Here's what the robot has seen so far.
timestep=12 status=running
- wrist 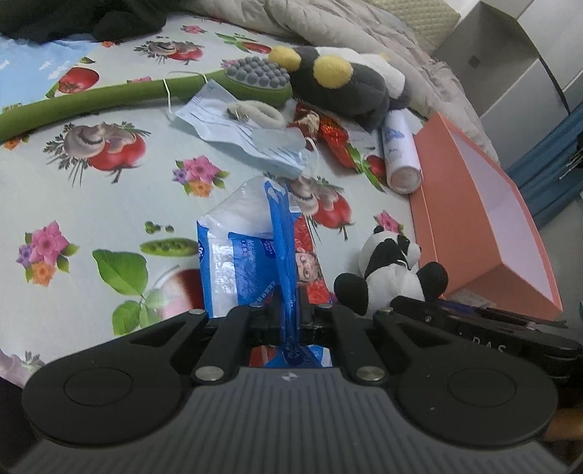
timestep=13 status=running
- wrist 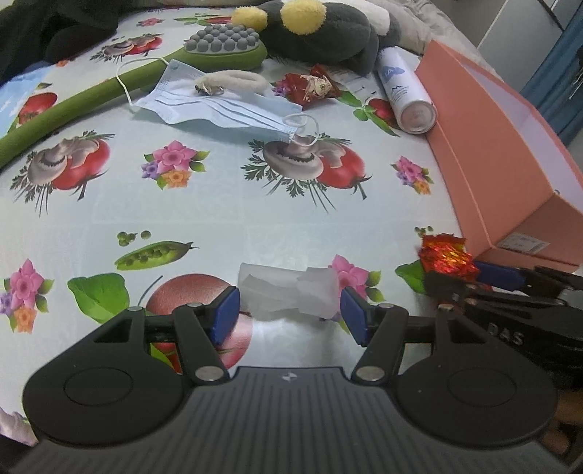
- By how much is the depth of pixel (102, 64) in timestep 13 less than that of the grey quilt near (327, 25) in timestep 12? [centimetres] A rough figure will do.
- 26 cm.
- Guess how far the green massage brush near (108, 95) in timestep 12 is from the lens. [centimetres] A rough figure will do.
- 24 cm.
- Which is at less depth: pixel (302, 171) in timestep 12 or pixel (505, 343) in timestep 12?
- Pixel (505, 343) in timestep 12.
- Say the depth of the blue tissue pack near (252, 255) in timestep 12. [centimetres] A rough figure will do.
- 17 cm.
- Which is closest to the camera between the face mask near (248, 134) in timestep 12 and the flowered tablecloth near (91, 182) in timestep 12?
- The flowered tablecloth.
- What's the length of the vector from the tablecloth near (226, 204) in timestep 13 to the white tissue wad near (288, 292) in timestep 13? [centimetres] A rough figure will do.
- 9 cm.
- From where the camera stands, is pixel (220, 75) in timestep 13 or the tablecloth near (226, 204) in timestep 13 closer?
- The tablecloth near (226, 204) in timestep 13.
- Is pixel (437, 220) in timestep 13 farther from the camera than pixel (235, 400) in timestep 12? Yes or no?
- Yes.
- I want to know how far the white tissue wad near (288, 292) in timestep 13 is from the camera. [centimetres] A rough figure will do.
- 16 cm.
